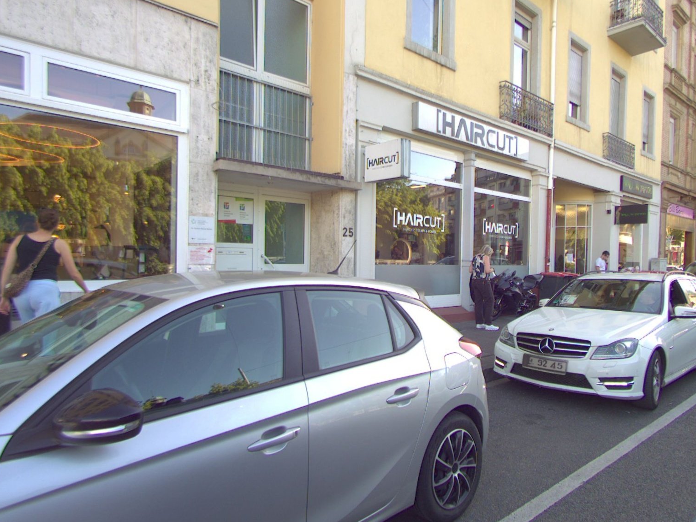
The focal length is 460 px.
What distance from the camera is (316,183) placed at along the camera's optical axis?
7.52m

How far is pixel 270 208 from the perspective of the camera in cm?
962

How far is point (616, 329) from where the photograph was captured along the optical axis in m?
4.80

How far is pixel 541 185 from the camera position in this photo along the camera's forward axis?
38.9ft

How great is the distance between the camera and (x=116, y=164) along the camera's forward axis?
9478 mm

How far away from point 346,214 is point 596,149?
32.9ft

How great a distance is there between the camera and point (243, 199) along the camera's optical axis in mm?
7541

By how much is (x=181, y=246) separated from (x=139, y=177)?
111 inches

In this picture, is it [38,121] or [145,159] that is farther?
[145,159]

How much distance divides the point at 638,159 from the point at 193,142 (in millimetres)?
15971

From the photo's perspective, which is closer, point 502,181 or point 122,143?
point 122,143

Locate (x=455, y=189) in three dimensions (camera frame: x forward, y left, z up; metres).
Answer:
(10.25, -2.42, 1.55)

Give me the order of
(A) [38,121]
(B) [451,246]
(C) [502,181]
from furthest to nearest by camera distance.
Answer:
(C) [502,181] → (B) [451,246] → (A) [38,121]

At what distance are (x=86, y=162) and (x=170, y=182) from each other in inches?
267

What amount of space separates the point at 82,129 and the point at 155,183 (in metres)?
1.41

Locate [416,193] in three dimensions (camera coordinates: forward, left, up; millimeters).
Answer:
(16118, -2410, 2304)

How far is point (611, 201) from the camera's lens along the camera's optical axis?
48.7 ft

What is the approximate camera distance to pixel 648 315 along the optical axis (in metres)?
5.09

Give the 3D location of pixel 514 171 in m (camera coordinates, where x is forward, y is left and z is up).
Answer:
(11.34, -4.17, 2.17)

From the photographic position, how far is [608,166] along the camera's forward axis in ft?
47.3

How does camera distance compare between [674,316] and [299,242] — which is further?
[299,242]

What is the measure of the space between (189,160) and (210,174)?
320 mm

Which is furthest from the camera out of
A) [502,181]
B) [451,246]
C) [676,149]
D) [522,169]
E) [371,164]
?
[676,149]
